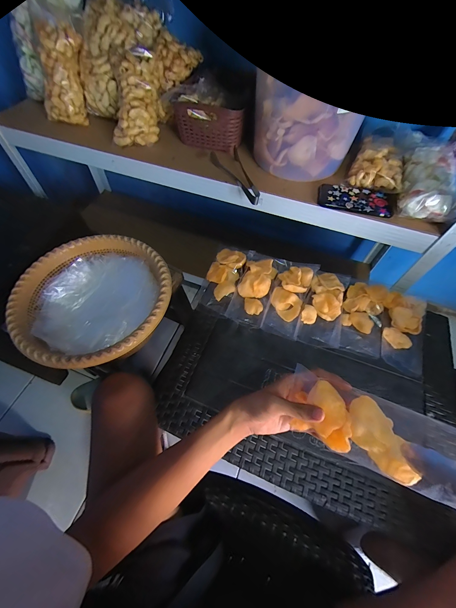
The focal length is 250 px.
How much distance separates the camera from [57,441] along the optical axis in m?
0.810

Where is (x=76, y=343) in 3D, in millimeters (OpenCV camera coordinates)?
(-269, 70, 451)

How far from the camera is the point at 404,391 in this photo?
0.471 m

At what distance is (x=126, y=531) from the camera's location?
318 millimetres

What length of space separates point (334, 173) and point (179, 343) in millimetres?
513

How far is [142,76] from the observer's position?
0.563 meters

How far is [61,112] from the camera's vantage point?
62.1 centimetres

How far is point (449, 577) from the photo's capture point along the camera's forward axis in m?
0.335

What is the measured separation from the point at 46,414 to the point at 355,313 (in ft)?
3.222

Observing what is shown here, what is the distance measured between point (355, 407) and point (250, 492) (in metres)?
0.338

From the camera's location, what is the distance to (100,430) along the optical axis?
1.288ft

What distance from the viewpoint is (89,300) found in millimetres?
500

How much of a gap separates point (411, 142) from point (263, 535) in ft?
2.825

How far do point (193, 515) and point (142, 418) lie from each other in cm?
20.9

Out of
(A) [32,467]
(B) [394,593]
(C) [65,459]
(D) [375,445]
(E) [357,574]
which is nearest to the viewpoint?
(D) [375,445]

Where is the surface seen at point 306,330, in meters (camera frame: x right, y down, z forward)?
(0.168, 0.058, 0.540)

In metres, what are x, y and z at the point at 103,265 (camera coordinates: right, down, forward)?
(-0.254, -0.078, 0.518)

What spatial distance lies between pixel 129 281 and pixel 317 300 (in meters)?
0.400

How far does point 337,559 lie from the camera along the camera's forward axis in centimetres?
44.2

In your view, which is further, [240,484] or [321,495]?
[240,484]

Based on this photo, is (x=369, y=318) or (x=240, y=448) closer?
(x=240, y=448)

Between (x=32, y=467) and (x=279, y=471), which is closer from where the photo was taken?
(x=279, y=471)

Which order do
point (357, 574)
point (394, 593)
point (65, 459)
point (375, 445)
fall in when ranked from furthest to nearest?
1. point (65, 459)
2. point (357, 574)
3. point (394, 593)
4. point (375, 445)
